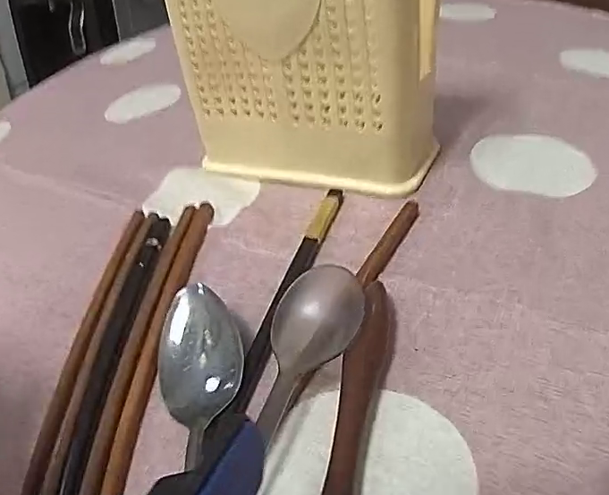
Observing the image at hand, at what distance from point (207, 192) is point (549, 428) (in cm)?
21.6

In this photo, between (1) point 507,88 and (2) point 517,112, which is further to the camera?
(1) point 507,88

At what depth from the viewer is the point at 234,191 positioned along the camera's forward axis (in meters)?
0.301

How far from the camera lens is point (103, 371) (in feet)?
0.684

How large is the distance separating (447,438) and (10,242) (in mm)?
279

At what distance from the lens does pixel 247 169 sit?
12.43 inches

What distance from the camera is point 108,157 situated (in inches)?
14.57

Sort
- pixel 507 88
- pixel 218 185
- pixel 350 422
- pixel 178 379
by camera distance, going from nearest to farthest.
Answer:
pixel 350 422
pixel 178 379
pixel 218 185
pixel 507 88

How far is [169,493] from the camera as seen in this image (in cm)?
8.5

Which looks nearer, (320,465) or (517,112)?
(320,465)

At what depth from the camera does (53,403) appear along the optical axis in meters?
0.201

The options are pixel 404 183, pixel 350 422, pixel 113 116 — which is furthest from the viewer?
pixel 113 116

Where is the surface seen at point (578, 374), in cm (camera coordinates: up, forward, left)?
(-4.5, 17.3, -9.5)

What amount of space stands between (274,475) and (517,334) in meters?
0.103

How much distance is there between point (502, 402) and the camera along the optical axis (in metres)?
0.171

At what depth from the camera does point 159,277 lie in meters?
0.248

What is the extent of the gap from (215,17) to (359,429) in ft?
0.675

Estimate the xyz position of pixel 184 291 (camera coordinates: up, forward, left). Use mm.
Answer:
(-16, 211, 47)

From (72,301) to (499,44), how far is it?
0.400 meters

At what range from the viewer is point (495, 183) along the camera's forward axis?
273 millimetres

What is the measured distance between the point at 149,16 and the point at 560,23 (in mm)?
710

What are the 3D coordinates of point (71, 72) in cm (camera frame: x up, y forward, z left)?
(20.2, 58.6, 28.4)

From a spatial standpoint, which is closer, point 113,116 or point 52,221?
point 52,221
